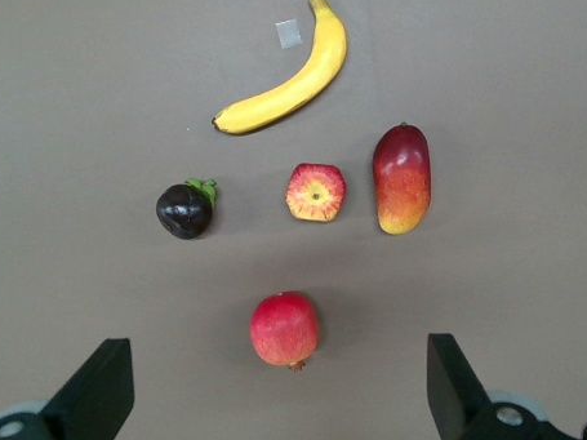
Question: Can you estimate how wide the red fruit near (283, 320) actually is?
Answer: 2.9 inches

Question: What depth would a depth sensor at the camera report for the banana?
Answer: 21.9 inches

